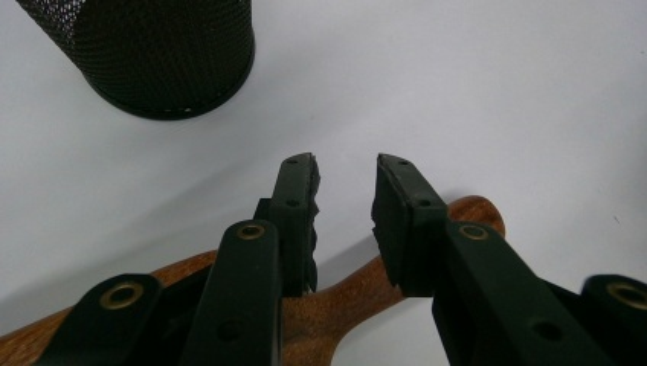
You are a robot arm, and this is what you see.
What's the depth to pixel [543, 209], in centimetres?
18.5
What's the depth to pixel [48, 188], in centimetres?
14.1
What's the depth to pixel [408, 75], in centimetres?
18.8
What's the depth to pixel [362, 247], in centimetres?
16.1
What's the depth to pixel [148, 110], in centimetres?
15.2
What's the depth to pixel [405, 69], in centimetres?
18.9
